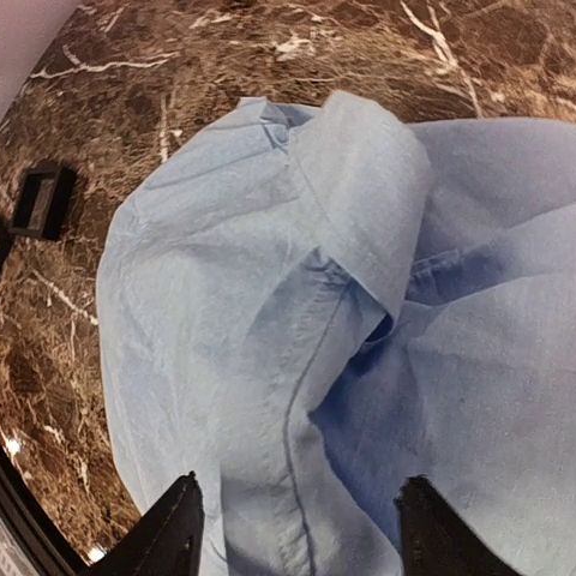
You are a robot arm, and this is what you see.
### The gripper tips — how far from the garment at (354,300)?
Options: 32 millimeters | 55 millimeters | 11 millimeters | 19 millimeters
55 millimeters

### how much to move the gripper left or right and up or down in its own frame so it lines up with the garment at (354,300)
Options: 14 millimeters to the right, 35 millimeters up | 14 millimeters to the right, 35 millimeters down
14 millimeters to the right, 35 millimeters up

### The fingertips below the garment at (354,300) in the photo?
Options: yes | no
yes

